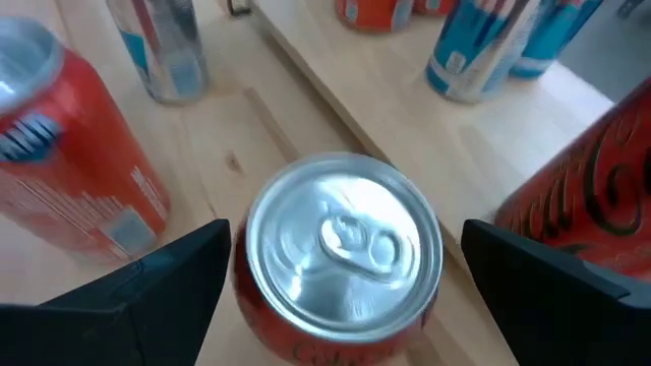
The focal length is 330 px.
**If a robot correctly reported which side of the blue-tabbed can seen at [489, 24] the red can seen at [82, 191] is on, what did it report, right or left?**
Left

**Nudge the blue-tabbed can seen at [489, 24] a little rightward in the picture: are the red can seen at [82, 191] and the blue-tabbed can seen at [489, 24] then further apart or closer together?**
Further apart

